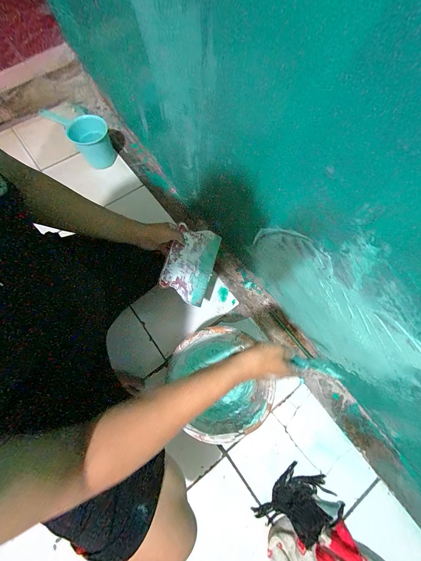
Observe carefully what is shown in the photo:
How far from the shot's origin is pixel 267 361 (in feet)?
1.186

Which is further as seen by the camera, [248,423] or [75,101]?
[75,101]

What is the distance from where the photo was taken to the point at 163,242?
1.974 feet

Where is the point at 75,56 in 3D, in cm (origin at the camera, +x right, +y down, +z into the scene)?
(-60.5, -100.2, 106.5)

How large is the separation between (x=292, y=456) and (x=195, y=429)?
1.101ft

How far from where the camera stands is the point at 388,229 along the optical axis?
30.7 centimetres

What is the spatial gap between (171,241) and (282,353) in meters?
0.384

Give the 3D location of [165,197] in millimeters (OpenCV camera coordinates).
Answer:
(-177, -329, 939)

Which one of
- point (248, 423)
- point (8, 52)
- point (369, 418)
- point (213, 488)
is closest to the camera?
point (248, 423)

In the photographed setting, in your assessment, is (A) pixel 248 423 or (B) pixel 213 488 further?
(B) pixel 213 488

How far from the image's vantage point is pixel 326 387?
2.350ft

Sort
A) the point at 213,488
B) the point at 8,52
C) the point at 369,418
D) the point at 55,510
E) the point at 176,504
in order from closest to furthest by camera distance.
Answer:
the point at 55,510
the point at 176,504
the point at 213,488
the point at 369,418
the point at 8,52

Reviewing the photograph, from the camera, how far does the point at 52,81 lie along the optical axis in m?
1.081

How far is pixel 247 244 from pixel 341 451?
644mm

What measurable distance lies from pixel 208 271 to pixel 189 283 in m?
0.070

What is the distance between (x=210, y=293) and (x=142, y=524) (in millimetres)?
562

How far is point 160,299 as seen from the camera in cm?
80.2

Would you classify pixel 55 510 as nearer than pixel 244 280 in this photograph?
Yes

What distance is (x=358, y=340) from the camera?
507 mm

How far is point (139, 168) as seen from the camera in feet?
3.263

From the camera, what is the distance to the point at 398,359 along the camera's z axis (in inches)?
17.21

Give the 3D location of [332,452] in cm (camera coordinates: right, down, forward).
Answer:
(34.3, 48.7, 67.1)

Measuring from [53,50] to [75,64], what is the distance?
3.65 inches
